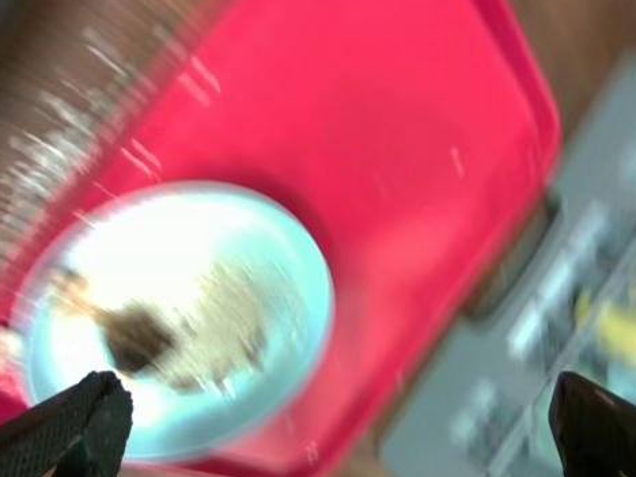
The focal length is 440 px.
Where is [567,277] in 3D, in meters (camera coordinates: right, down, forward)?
(0.222, 0.035, 0.381)

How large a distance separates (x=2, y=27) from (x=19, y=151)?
55 millimetres

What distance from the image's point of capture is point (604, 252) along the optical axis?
0.367 meters

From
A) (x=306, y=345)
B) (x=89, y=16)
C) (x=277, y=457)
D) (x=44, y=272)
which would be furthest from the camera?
(x=277, y=457)

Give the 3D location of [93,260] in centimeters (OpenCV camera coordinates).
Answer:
(-12.4, 1.2, 24.9)

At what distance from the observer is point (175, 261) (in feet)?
0.885

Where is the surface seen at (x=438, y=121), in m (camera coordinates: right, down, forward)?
(0.092, -0.089, 0.333)

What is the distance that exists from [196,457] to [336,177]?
23.2 centimetres

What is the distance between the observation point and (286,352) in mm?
330

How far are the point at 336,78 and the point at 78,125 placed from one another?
5.95 inches

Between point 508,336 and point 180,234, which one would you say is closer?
point 180,234

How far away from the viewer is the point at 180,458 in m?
0.299

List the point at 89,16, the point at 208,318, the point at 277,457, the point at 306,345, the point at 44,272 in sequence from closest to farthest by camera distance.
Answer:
the point at 89,16 < the point at 44,272 < the point at 208,318 < the point at 306,345 < the point at 277,457

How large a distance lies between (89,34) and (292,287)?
19.2 cm

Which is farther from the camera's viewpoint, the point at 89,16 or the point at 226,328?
the point at 226,328

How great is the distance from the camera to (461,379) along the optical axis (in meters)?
0.409

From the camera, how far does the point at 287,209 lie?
298mm

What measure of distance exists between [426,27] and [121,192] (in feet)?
0.739

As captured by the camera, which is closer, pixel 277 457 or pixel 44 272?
pixel 44 272

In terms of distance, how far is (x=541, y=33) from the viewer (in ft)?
1.173

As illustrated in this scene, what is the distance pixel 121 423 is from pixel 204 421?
0.772 feet

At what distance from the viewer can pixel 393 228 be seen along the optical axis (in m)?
0.348

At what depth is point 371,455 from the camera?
43.7cm
